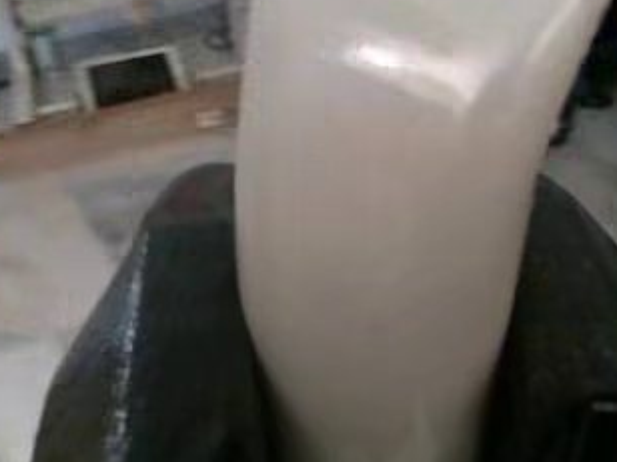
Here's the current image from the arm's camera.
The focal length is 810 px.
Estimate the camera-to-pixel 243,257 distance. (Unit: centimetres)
6.4 centimeters
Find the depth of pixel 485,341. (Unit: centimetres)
6.7 centimeters
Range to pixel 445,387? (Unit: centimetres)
6.6 centimeters
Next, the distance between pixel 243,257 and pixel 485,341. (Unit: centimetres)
2.1 centimeters
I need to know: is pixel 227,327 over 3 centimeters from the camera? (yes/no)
Yes
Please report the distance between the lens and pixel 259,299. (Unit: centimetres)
6.3 centimeters
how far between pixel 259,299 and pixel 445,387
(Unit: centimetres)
1.7 centimeters
